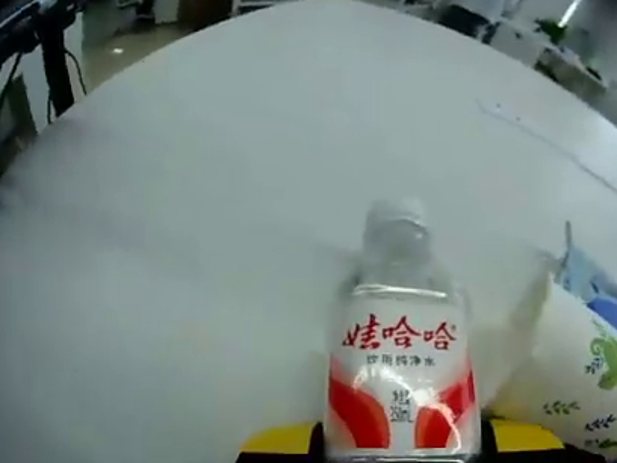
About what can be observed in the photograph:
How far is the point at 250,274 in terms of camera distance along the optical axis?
164 millimetres

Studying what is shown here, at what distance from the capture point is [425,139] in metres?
0.270

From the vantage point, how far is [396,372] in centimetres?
8.3

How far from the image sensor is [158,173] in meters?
0.209

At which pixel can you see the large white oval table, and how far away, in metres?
(179, 264), 0.164 metres

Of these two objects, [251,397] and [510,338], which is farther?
[510,338]

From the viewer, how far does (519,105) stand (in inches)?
16.17

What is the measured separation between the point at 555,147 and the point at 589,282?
26.3 cm

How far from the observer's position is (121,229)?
0.177m

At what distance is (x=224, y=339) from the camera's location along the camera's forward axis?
140mm

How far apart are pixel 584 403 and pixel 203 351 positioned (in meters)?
0.160

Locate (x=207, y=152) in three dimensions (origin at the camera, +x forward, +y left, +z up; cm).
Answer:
(22.6, 7.6, 6.0)

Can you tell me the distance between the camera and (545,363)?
0.079m

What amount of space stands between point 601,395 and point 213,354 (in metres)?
0.162

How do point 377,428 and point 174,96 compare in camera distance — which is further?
point 174,96

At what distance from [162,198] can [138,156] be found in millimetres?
61

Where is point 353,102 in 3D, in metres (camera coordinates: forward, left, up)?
(0.296, -0.037, 0.128)

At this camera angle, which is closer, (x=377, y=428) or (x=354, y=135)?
(x=377, y=428)
